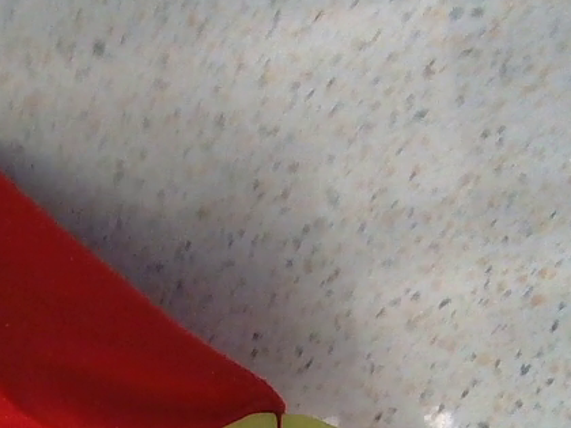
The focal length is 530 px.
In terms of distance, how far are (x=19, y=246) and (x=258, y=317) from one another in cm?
7.4

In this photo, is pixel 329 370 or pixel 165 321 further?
pixel 329 370

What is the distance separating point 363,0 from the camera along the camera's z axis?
16.2cm

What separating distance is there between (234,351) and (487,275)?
83mm

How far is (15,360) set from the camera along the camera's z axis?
0.149 meters

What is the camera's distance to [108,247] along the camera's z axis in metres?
0.164

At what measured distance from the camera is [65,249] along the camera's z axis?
15.2cm

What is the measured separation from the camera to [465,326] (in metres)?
0.168

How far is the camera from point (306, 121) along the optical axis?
164mm

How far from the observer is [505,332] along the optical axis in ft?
0.554

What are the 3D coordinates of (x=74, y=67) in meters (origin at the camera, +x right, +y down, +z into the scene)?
(-0.064, -0.044, 0.161)

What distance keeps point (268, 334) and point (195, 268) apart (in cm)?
3.1

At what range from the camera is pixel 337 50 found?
16.3cm

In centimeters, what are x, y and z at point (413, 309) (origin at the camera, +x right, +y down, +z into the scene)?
(4.1, 3.0, 16.8)

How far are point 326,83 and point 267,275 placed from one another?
6.1 cm

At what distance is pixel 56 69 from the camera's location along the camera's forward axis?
0.528ft

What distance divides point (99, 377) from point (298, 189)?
79 millimetres

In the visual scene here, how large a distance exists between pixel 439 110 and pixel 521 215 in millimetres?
41

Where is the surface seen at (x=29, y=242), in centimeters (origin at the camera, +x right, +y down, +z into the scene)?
(-7.4, 0.8, 15.2)
